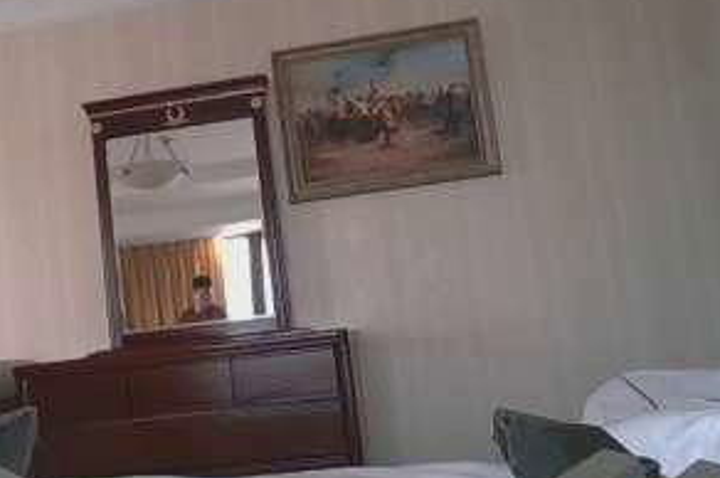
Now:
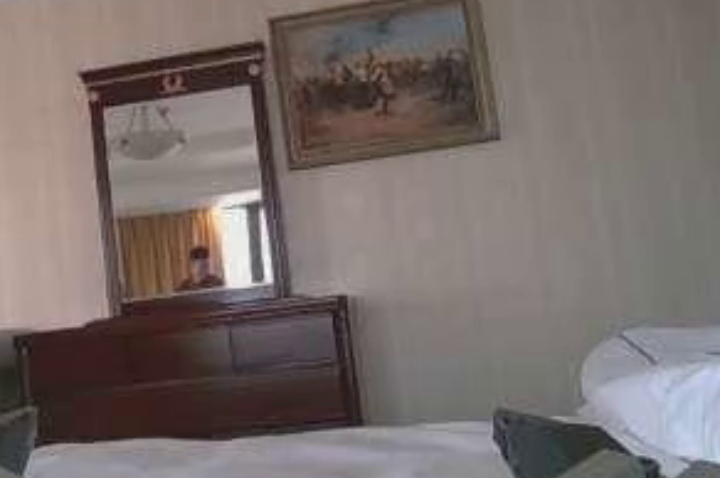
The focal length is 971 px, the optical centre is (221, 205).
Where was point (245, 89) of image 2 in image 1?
[247, 122]
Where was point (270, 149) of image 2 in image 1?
[271, 181]
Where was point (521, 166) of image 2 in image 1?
[523, 200]
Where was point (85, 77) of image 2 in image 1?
[88, 108]
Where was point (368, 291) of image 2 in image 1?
[369, 326]
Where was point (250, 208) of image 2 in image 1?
[252, 238]
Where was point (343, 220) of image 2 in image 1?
[345, 253]
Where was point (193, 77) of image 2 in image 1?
[195, 109]
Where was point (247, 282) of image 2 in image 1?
[249, 314]
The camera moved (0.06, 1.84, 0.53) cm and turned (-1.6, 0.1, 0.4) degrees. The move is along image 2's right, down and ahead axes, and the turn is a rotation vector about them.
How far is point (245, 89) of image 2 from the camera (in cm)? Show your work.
Same point in image 1: (247, 122)
Lens distortion: small
Without the rotation = (247, 122) rotated by (1.6, -0.1, -0.4) degrees = (245, 94)
Disparity in y = 94 - 89 = 5 px, too small to triangulate
Depth ≈ 369.0 cm
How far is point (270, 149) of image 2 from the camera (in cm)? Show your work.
Same point in image 1: (271, 181)
Lens distortion: small
Without the rotation = (271, 181) rotated by (1.6, -0.1, -0.4) degrees = (269, 154)
Disparity in y = 154 - 149 = 5 px, too small to triangulate
Depth ≈ 365.9 cm
